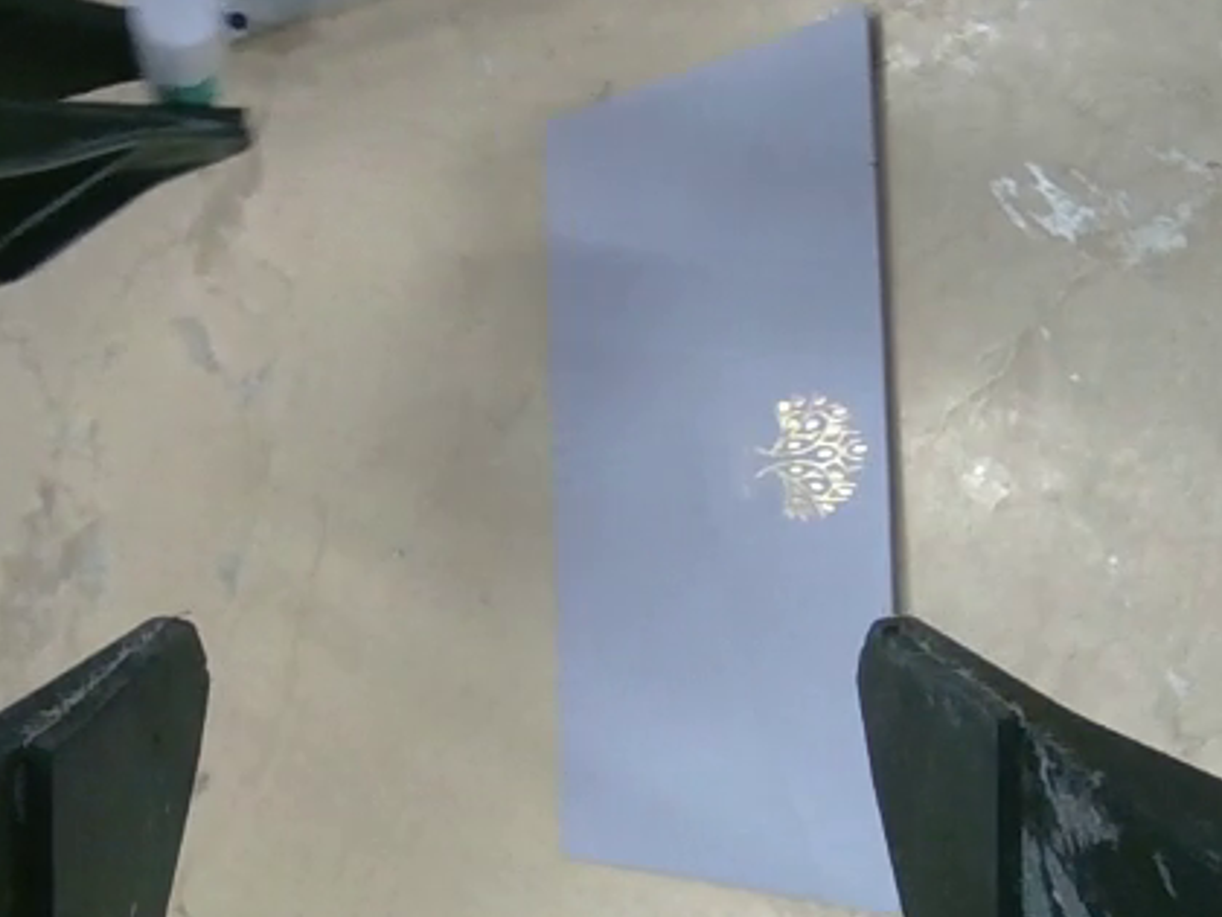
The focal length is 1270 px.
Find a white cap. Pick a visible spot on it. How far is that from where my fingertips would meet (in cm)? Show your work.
Where the fingertips would meet: pixel (531, 733), depth ≈ 14.8 cm
White cap: pixel (176, 13), depth ≈ 28.9 cm
Ahead = object depth - fingertip depth = 28.9 - 14.8 = 14.1 cm
Right of the fingertips ≈ -8.4 cm
Down from the fingertips ≈ -14.0 cm
Total distance = √(ahead² + right² + down²) = √(14.1² + (-8.4)² + (-14.0)²) = 21.6 cm
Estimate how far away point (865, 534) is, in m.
0.307
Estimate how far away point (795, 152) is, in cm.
32.4
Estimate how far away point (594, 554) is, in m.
0.367
